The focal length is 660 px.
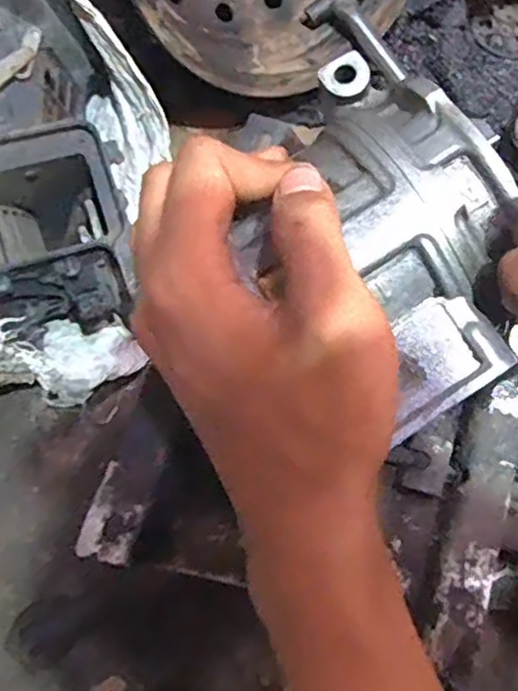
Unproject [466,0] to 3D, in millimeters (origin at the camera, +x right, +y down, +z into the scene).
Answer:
(264, -440, 764)

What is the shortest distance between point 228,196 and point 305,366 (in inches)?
2.45

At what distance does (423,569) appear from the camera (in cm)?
30.6

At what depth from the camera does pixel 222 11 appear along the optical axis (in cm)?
74.6

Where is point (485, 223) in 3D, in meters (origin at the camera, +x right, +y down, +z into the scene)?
(0.082, -0.044, 0.225)

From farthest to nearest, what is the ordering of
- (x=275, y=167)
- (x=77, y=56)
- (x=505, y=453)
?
1. (x=77, y=56)
2. (x=505, y=453)
3. (x=275, y=167)

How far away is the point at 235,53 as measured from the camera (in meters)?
0.72

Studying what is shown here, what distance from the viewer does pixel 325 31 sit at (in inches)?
29.41

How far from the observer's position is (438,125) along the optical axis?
22.7 centimetres

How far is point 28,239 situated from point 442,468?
481mm

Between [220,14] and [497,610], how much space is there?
715 mm

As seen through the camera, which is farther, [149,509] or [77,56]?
[77,56]

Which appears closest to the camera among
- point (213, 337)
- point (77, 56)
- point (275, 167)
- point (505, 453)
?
point (213, 337)

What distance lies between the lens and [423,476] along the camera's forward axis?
0.30 metres

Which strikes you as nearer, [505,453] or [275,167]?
[275,167]

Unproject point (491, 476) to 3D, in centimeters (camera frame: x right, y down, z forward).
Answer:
(10.6, 5.8, 29.2)

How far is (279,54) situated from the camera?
0.74 m

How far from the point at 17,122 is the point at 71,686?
52.9 cm

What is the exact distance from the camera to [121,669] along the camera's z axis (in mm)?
704

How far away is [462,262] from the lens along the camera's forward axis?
22.2cm

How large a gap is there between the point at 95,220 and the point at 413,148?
443 millimetres

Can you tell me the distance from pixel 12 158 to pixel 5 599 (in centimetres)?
43.3
